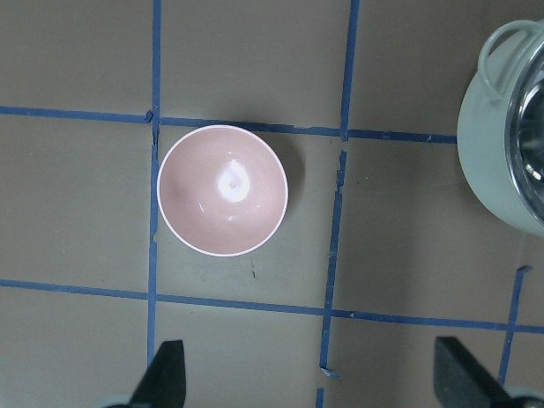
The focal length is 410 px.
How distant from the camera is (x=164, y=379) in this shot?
4.79 inches

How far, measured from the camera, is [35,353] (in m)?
0.59

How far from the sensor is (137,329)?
22.53 inches

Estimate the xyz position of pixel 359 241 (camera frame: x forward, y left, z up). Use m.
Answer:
(0.528, -0.113, -0.049)

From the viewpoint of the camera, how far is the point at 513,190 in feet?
1.25

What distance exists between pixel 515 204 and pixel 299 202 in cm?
24.1

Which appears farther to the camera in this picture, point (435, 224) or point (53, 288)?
point (53, 288)

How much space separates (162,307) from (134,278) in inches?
2.22

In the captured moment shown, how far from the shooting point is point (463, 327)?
536 mm

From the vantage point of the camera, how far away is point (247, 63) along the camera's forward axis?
0.50 metres

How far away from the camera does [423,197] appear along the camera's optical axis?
20.15 inches

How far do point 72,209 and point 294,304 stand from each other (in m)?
0.32

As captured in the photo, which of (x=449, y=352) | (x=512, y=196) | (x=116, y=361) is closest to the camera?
(x=449, y=352)

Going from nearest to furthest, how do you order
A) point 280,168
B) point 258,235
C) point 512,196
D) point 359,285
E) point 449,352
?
point 449,352
point 512,196
point 280,168
point 258,235
point 359,285

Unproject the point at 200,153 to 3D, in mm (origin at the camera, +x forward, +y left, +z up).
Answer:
(502, 88, 62)

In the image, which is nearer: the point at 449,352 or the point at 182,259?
the point at 449,352

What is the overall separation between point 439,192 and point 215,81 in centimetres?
31.2

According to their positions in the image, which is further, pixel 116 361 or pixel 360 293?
pixel 116 361

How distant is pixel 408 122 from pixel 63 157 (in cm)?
44.4

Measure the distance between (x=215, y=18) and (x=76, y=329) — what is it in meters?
0.46

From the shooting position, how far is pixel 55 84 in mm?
521

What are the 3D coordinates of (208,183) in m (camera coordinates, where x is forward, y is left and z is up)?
(0.520, 0.081, 0.026)

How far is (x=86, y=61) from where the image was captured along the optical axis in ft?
1.69
